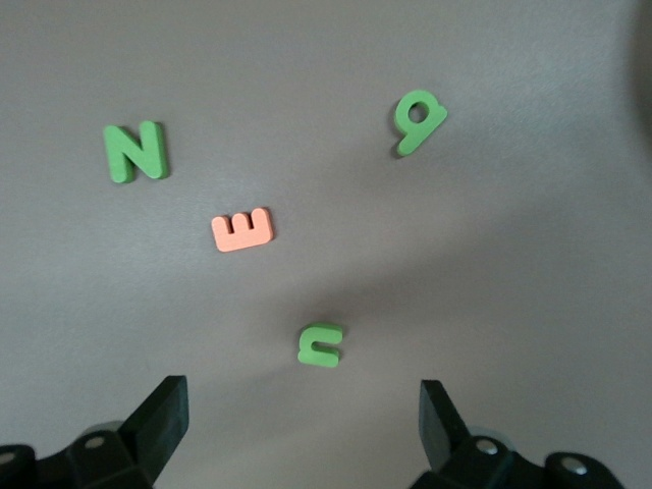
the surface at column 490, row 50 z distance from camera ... 21.4 centimetres
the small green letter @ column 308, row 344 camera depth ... 23.1 centimetres
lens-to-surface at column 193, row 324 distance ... 23.8 centimetres
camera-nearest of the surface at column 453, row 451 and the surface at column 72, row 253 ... the surface at column 453, row 451
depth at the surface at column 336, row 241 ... 23.0 centimetres
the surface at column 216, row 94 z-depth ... 21.9 centimetres
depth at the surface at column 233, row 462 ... 25.0 centimetres
